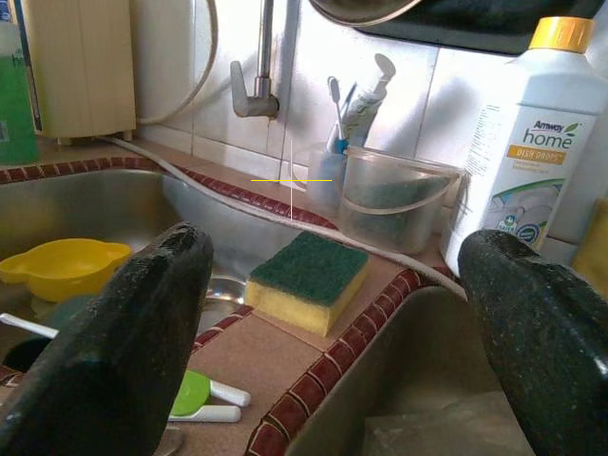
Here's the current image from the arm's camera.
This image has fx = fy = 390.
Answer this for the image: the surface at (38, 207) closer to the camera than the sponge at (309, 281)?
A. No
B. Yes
A. No
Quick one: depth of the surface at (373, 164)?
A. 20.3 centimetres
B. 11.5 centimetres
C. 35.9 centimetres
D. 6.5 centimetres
C. 35.9 centimetres
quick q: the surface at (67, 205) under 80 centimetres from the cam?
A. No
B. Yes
B. Yes
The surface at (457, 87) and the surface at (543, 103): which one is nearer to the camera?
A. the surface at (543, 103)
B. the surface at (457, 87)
A. the surface at (543, 103)
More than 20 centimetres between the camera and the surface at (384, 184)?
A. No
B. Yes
B. Yes
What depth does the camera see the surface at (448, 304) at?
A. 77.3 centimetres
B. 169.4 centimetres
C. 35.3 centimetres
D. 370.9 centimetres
C. 35.3 centimetres
